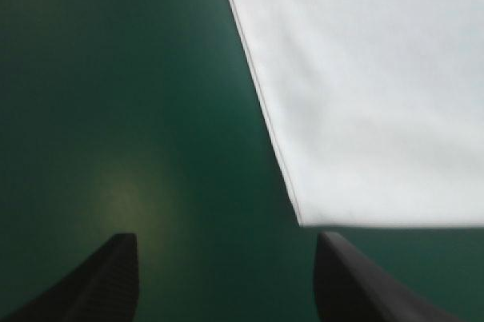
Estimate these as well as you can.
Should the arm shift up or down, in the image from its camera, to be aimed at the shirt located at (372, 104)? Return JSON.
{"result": "up"}
